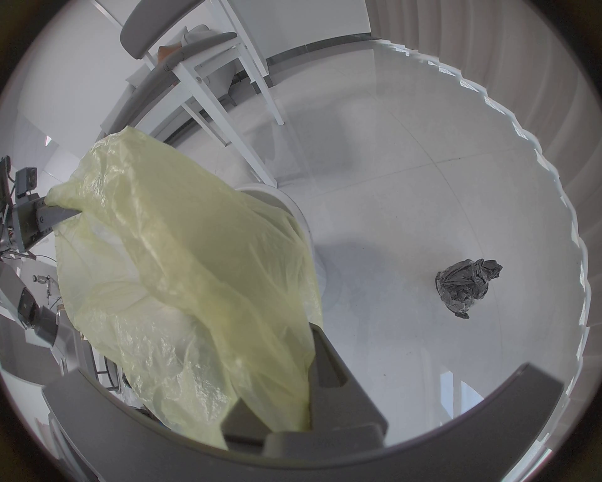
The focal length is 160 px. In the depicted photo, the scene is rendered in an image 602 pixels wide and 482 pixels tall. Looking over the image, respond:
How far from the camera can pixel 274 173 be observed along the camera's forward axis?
54.9 cm

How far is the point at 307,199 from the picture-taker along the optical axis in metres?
0.473

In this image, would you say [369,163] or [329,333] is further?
[369,163]

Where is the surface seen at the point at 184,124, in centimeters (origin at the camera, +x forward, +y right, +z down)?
(111.7, -110.7, -110.5)

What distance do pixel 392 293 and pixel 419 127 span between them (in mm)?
583

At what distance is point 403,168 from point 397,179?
4.9 centimetres

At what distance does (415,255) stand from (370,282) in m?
0.127

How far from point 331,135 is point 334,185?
0.234 meters

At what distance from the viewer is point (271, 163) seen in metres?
0.571

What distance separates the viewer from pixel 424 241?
335 millimetres

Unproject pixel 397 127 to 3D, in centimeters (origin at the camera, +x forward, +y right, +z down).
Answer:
(45.4, 34.4, -40.6)

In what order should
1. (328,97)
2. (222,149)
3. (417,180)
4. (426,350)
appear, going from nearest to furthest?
(426,350), (417,180), (328,97), (222,149)

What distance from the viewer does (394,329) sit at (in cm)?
30.1

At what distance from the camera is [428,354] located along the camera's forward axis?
0.832 feet

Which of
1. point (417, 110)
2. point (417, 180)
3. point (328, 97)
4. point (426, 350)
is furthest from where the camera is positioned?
point (328, 97)

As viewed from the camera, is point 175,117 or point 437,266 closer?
point 437,266

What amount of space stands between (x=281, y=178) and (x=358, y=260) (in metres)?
0.369

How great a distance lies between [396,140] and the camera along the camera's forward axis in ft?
1.441

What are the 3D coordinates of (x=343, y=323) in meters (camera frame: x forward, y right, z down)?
(0.342, 0.097, 0.188)

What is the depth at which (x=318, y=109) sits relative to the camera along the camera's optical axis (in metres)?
0.606

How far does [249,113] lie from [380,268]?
1.061 m

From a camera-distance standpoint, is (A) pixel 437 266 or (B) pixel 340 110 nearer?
(A) pixel 437 266

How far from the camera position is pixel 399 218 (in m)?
0.372
